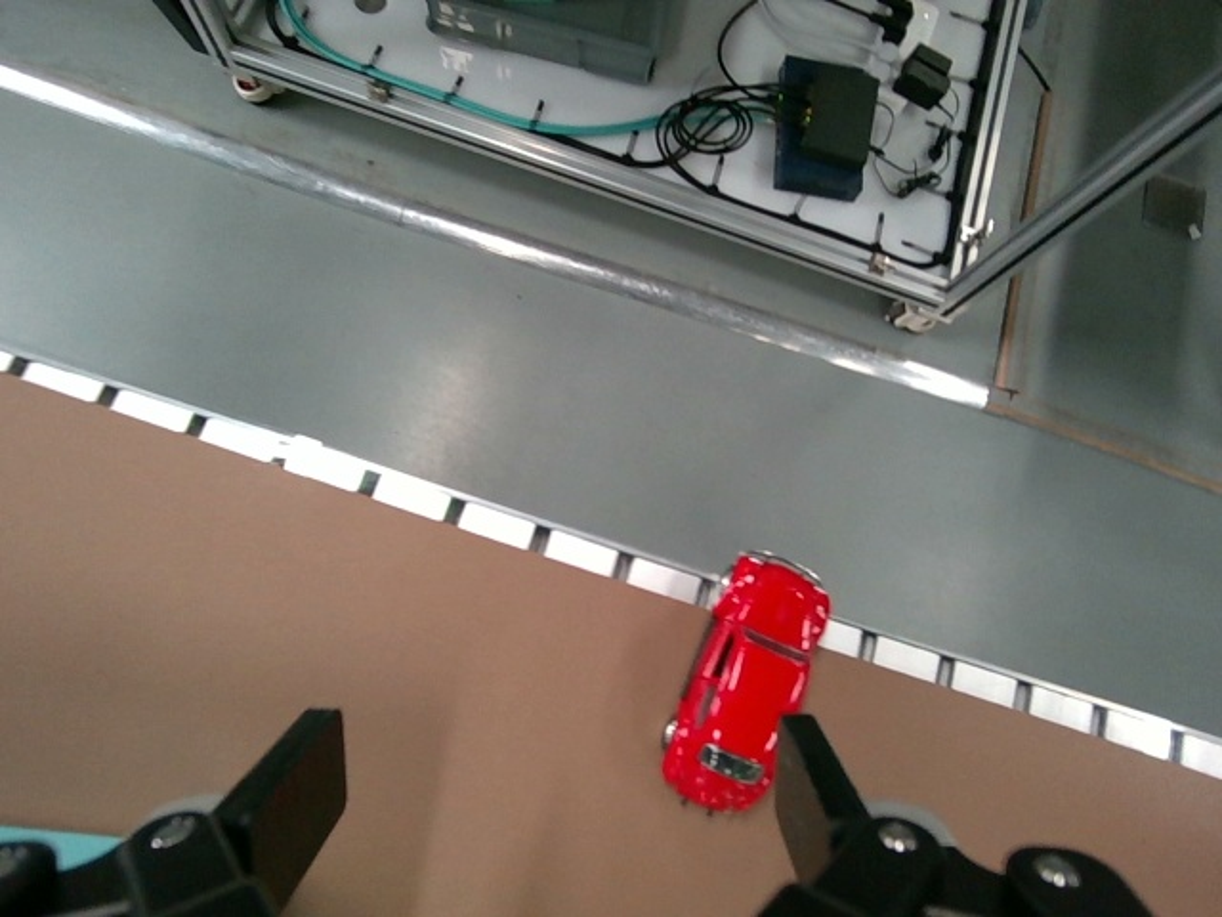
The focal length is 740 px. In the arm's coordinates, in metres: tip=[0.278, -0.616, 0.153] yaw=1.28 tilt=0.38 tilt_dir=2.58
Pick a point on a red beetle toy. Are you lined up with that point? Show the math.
Red beetle toy: at (749, 677)
Going straight down, the gripper lands at: (550, 693)
Offset right in the picture ≈ 0.079 m
Offset up in the picture ≈ 0.007 m
Picture right, in the arm's axes = (cos(yaw), sin(yaw)) = (cos(1.28), sin(1.28)) = (0.287, 0.958)
Picture up, in the arm's axes = (-sin(yaw), cos(yaw)) = (-0.958, 0.287)
Move = offset right × picture right + offset up × picture up = 0.079 × (0.287, 0.958) + 0.007 × (-0.958, 0.287) = (0.016, 0.078) m
Target = tip + move = (0.278, -0.616) + (0.016, 0.078) = (0.294, -0.538) m
Length of the move = √(0.016² + 0.078²) = 0.080 m
Lined up (within 0.02 m)? 0.080 ≥ 0.02, so no
